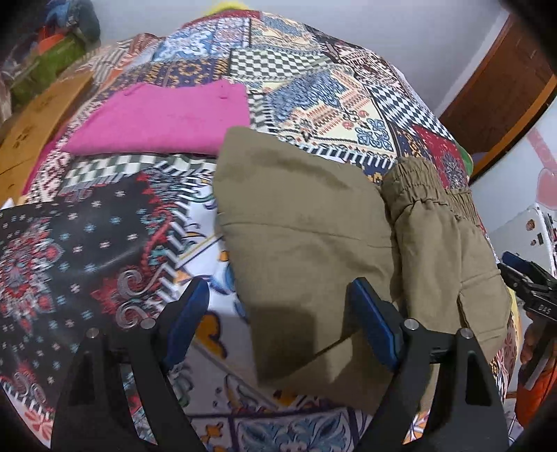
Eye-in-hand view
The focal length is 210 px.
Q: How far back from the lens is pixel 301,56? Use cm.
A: About 36.2 centimeters
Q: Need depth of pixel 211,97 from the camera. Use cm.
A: About 24.1 centimeters
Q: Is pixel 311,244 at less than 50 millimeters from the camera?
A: No
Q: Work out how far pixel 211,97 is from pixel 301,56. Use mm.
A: About 272 millimeters
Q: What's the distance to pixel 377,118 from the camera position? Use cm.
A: About 23.3 centimeters
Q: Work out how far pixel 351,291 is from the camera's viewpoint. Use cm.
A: About 10.5 centimeters
